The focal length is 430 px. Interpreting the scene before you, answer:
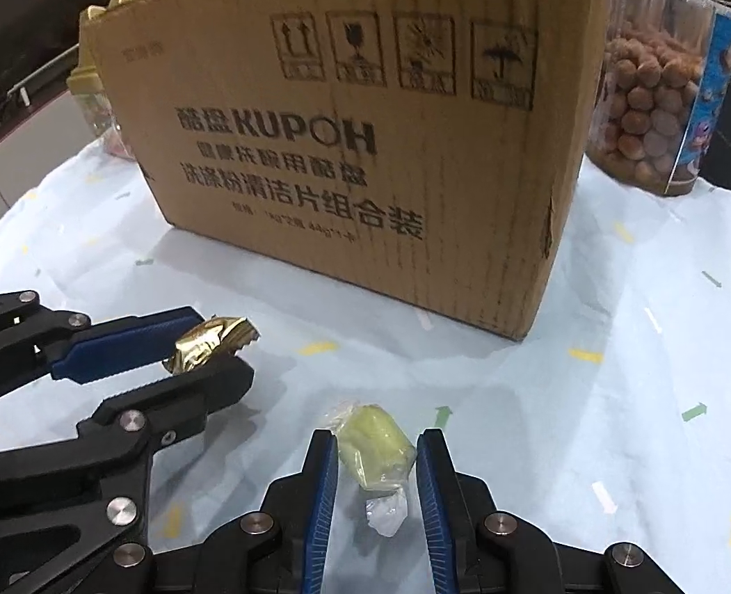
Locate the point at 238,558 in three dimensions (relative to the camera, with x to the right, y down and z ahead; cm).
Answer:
(-2.4, 4.7, 6.6)

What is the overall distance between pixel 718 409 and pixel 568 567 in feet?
0.48

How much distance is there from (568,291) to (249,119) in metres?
0.17

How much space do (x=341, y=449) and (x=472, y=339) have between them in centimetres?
8.9

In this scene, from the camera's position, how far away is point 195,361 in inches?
5.06

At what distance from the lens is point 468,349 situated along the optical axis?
0.18m

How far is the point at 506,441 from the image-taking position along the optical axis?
15.3 cm

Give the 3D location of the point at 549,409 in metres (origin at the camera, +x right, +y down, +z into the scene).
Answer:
(0.075, 0.045, 0.158)

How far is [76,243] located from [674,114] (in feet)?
1.42

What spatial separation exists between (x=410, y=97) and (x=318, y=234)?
0.09 metres

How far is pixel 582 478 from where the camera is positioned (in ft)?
0.45

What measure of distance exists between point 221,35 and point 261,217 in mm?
94

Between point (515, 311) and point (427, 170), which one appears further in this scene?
point (515, 311)

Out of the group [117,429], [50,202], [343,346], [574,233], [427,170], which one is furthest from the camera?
[50,202]

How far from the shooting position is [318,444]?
0.362ft

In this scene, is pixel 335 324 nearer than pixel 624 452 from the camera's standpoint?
No

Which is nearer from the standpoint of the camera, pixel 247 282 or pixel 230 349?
pixel 230 349

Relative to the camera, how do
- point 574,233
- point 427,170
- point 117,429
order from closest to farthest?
point 117,429 → point 427,170 → point 574,233

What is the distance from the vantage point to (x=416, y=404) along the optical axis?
0.555ft

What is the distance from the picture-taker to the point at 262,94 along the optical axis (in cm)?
14.2

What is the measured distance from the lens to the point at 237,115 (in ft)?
0.51

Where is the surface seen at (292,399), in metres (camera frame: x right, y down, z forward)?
(-0.031, 0.043, 0.177)

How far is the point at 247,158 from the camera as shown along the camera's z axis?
0.17 meters
